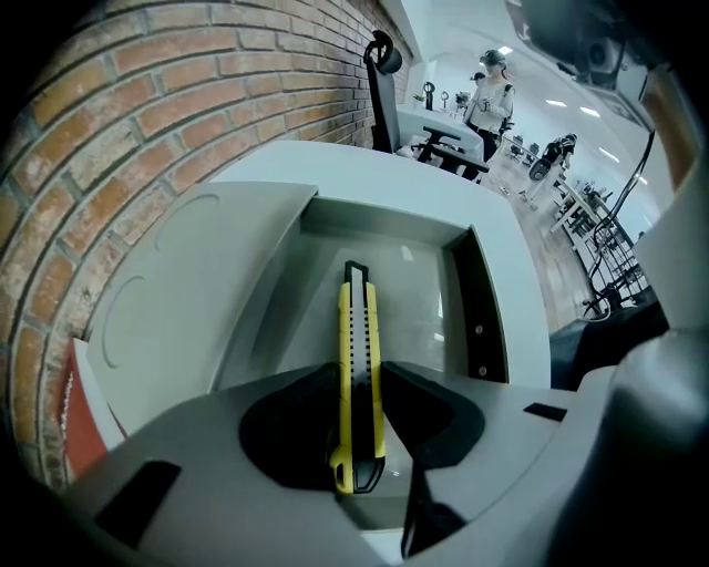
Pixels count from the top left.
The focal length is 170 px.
Operator: Give the pixel coordinates of the yellow utility knife. (Use "can't see it" if it's out of view.)
Robot: (358,315)
Operator: How far does the camera sit from the point at (273,320)?
Robot: about 11.9 cm
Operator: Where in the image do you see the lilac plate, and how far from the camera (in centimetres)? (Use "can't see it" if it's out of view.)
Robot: can't see it
